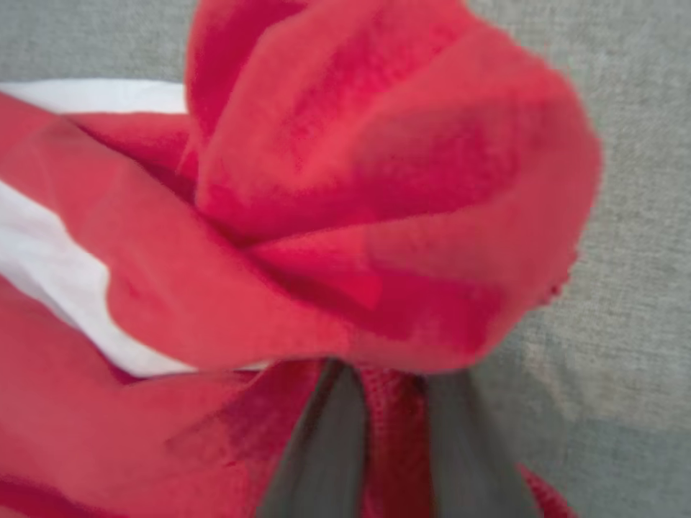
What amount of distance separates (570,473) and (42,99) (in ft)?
0.627

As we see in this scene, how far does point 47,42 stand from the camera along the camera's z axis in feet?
0.391

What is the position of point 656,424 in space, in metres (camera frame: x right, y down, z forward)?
(0.080, 0.043, 0.081)

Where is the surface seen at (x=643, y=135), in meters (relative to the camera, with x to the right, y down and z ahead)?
(0.073, -0.031, 0.078)

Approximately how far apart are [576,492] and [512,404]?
30 mm

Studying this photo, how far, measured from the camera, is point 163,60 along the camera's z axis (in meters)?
0.108

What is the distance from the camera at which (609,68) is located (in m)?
0.080

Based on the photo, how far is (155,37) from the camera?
0.109 metres

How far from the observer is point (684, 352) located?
7.9 centimetres

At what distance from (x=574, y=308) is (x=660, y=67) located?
63 millimetres

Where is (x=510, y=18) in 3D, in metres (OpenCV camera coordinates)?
(0.042, -0.061, 0.084)

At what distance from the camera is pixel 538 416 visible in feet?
0.289

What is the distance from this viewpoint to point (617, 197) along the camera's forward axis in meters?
0.080

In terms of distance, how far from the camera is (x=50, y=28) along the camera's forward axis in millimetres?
119

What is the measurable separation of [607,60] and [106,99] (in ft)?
0.463

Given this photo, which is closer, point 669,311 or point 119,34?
point 669,311

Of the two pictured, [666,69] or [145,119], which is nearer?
[666,69]

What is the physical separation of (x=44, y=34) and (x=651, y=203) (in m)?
0.188

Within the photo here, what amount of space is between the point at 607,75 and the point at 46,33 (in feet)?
0.556

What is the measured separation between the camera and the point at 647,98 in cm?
7.8

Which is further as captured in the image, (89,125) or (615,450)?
(89,125)
